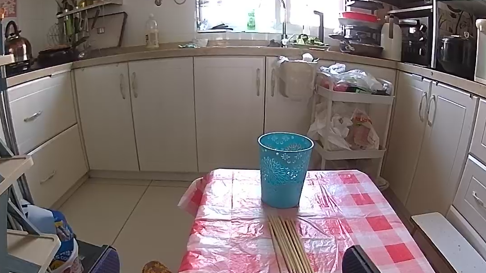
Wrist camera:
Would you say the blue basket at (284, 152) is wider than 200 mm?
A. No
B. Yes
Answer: A
